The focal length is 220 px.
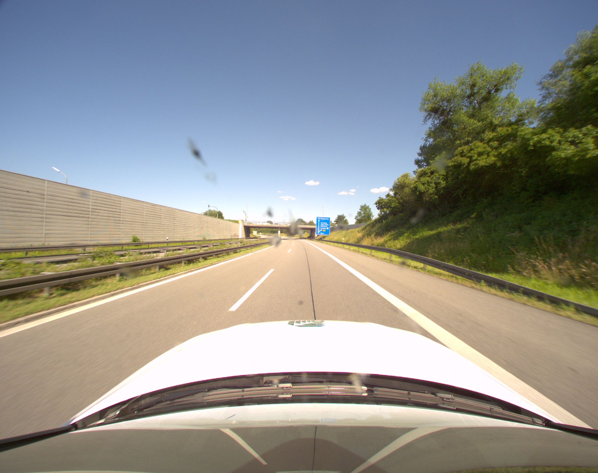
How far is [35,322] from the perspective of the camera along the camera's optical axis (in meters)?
4.33

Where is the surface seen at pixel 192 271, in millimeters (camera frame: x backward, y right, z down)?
(-10489, -5180, 1699)

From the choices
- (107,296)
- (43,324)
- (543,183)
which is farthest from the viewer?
(543,183)

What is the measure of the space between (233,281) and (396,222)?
2499 centimetres

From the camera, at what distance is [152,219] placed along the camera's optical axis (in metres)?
33.2

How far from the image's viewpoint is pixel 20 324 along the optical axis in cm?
417

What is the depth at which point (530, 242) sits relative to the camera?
9.65 metres

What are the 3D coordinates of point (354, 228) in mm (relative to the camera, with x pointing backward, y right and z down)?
(-59184, 13491, -1724)

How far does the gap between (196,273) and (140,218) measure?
27.5 m

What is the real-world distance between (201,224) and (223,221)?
51.0 feet

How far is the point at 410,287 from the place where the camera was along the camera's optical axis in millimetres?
6507

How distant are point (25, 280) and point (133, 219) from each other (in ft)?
98.5

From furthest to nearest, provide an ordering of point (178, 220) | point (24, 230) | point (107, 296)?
1. point (178, 220)
2. point (24, 230)
3. point (107, 296)

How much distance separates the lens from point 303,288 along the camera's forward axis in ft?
21.9

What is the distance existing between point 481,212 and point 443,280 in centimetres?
1291

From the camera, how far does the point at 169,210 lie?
37683mm

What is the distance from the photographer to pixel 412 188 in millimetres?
22734

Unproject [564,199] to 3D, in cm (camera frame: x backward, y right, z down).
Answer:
(-1189, 1390, -188)

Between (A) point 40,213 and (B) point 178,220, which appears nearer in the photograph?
(A) point 40,213

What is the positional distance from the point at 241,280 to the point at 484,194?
21260 mm

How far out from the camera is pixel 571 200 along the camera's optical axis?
11.0 metres

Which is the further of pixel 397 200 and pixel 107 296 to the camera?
pixel 397 200

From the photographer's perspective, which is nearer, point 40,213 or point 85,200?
point 40,213
